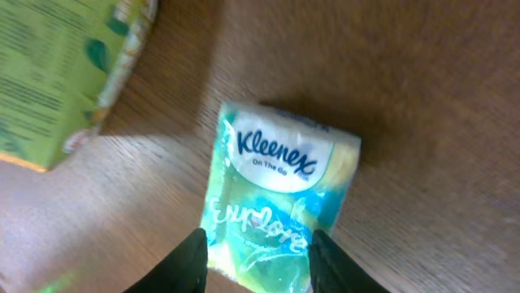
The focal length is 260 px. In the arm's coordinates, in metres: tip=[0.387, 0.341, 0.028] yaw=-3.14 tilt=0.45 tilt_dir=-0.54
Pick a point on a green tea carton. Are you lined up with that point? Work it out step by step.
Green tea carton: at (56, 73)
Where the gripper would land: (260, 237)
Offset right in the picture ≈ -0.085 m
Offset up in the picture ≈ 0.060 m
Picture right, in the arm's axes = (cos(yaw), sin(yaw)) = (cos(-3.14), sin(-3.14)) = (-1.000, -0.002)
Picture up, in the arm's axes = (-sin(yaw), cos(yaw)) = (0.002, -1.000)
Move = offset right · picture right + offset up · picture up = -0.085 · (-1.000, -0.002) + 0.060 · (0.002, -1.000) = (0.085, -0.060) m
Goal = tip + move = (0.387, 0.341) + (0.085, -0.060) = (0.472, 0.281) m
Distance to move = √(0.085² + (-0.060)²) = 0.104 m
Lined up (within 0.02 m)? 0.104 ≥ 0.02, so no
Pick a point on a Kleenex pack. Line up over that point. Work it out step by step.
Kleenex pack: at (276, 196)
Where the gripper would land: (260, 237)
Offset right in the picture ≈ 0.006 m
Offset up in the picture ≈ 0.018 m
Picture right, in the arm's axes = (cos(yaw), sin(yaw)) = (cos(-3.14), sin(-3.14)) = (-1.000, -0.002)
Picture up, in the arm's axes = (-sin(yaw), cos(yaw)) = (0.002, -1.000)
Move = offset right · picture right + offset up · picture up = 0.006 · (-1.000, -0.002) + 0.018 · (0.002, -1.000) = (-0.006, -0.018) m
Goal = tip + move = (0.387, 0.341) + (-0.006, -0.018) = (0.381, 0.323) m
Distance to move = √((-0.006)² + (-0.018)²) = 0.019 m
Lined up before moving (within 0.02 m)? 0.019 < 0.02, so yes
